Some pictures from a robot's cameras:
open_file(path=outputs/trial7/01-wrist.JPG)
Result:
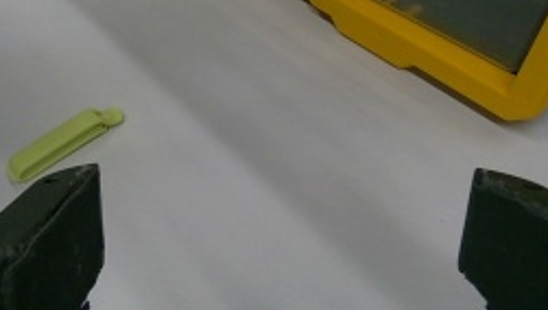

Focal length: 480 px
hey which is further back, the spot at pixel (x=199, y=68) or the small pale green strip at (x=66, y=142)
the spot at pixel (x=199, y=68)
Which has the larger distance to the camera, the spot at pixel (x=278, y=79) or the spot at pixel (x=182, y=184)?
the spot at pixel (x=278, y=79)
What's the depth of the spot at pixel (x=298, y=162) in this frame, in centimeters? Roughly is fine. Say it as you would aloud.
twenty-five centimetres
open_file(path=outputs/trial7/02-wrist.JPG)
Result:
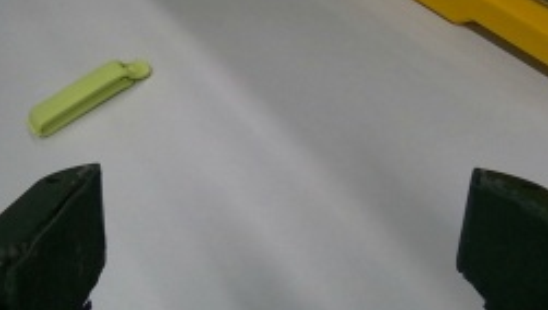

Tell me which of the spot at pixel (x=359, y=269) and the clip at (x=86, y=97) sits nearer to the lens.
the spot at pixel (x=359, y=269)
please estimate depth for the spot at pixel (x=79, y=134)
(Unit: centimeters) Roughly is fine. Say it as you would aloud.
twenty-three centimetres
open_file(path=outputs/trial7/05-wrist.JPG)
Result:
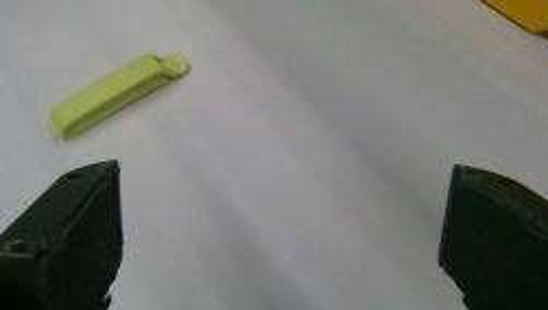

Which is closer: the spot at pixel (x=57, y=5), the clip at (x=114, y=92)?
the clip at (x=114, y=92)
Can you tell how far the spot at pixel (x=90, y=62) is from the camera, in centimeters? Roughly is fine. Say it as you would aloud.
twenty-three centimetres
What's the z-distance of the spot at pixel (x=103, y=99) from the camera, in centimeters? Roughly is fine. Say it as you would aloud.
twenty centimetres
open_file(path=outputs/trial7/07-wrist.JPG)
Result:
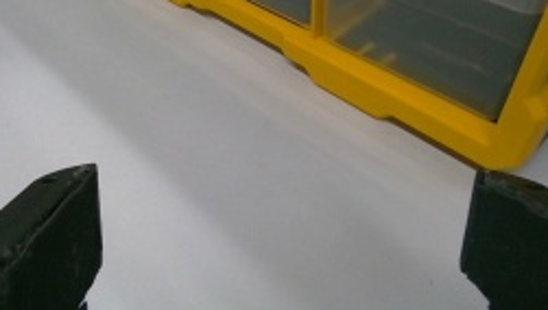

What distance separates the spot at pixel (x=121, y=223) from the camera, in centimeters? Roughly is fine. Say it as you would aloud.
twenty-four centimetres
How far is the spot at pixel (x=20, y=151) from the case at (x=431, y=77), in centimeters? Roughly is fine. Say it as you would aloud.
twenty-four centimetres
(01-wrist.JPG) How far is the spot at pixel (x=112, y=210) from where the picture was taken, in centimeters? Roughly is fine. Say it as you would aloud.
twenty-three centimetres
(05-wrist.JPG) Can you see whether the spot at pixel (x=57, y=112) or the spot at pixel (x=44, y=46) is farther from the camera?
the spot at pixel (x=44, y=46)
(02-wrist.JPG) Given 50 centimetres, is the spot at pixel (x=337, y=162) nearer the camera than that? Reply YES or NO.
YES
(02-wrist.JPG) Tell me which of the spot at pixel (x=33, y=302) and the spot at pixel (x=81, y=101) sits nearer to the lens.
the spot at pixel (x=33, y=302)
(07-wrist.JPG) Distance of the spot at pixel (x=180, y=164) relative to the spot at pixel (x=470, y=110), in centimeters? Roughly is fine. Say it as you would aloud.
fifteen centimetres
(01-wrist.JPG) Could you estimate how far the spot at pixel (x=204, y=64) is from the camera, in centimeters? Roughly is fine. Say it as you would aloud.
thirty centimetres
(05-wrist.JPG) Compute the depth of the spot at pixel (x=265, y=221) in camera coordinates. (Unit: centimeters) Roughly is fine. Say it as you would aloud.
eighteen centimetres
